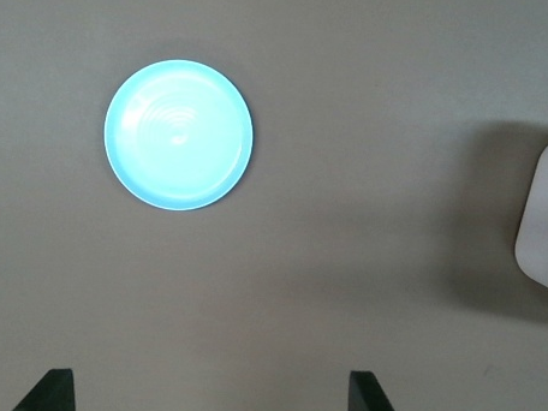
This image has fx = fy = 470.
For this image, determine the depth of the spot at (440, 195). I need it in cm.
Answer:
Roughly 63.0 centimetres
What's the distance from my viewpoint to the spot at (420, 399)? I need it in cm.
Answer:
Roughly 66.3 centimetres
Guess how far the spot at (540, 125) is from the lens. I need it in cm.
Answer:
Roughly 62.9 centimetres
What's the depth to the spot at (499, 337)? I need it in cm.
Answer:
Roughly 66.0 centimetres
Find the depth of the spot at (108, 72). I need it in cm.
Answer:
Roughly 58.1 centimetres
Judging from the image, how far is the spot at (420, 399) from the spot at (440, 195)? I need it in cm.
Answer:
Roughly 29.0 centimetres
